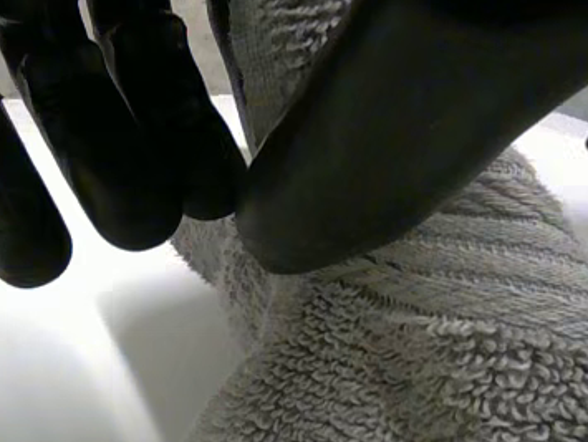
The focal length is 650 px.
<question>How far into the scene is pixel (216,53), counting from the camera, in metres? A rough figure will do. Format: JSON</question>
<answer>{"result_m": 0.73}</answer>
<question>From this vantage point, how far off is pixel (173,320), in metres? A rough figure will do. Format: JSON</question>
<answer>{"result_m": 0.36}</answer>
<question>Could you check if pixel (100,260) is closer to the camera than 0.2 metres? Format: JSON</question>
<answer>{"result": false}</answer>
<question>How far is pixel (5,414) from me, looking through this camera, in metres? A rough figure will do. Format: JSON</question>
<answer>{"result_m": 0.28}</answer>
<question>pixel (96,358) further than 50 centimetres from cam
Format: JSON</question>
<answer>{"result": false}</answer>
